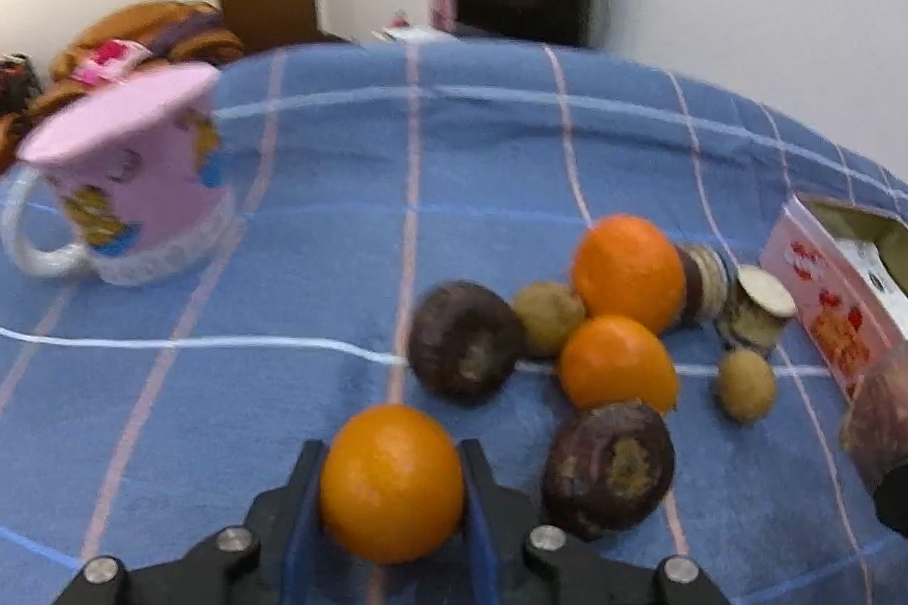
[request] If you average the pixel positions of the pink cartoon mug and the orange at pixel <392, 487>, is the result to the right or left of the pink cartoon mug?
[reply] Right.
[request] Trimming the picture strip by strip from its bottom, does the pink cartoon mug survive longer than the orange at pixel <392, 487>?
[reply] Yes.
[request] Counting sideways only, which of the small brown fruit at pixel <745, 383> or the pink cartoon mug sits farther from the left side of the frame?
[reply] The small brown fruit.
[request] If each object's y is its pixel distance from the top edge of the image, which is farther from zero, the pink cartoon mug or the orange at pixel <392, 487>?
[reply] The orange.
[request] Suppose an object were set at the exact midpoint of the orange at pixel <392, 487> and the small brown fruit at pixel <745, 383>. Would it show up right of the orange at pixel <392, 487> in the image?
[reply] Yes.
